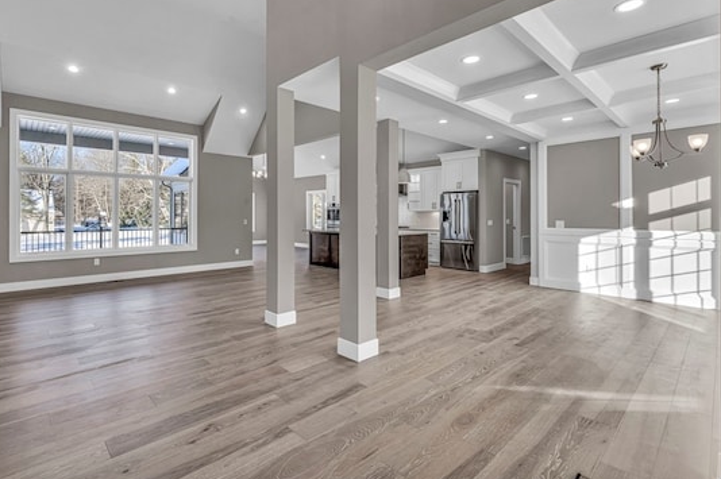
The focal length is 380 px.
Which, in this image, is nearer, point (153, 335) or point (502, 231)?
point (153, 335)

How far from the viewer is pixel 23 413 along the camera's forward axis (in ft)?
7.42

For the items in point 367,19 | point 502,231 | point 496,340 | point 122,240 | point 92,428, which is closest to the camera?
point 92,428

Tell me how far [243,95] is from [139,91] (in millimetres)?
1814

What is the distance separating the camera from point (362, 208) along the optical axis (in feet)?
10.2

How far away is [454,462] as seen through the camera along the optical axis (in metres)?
1.91

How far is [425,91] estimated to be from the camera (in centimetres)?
422

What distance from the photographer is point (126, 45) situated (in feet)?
17.2

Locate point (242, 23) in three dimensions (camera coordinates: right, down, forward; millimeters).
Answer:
(-1799, -3282, 5480)

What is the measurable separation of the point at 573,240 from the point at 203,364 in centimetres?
582

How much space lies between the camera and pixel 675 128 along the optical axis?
211 inches

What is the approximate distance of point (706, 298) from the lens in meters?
5.04

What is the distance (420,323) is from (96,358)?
3121 millimetres

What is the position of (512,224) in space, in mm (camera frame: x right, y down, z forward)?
(3719, -385, 9412)

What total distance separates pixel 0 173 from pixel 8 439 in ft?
18.7

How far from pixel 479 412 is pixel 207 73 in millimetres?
6512

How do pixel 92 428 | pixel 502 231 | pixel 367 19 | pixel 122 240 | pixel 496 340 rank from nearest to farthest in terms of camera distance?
1. pixel 92 428
2. pixel 367 19
3. pixel 496 340
4. pixel 122 240
5. pixel 502 231

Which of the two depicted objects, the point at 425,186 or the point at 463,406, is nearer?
the point at 463,406

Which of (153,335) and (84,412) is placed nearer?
(84,412)

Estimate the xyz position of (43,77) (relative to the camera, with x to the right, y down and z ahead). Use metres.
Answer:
(-4.97, -2.54, 5.56)

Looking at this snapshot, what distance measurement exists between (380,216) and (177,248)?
4.71m

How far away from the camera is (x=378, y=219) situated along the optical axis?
5787mm

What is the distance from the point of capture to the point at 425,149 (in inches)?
345
